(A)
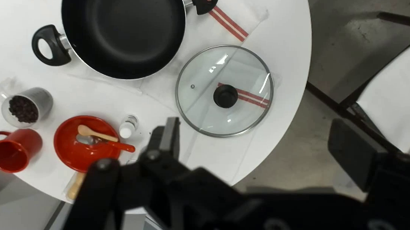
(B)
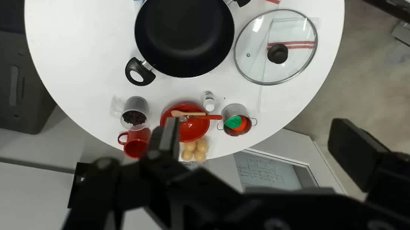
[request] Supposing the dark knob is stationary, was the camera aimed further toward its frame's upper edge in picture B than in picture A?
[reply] no
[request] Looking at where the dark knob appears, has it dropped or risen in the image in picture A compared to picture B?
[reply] dropped
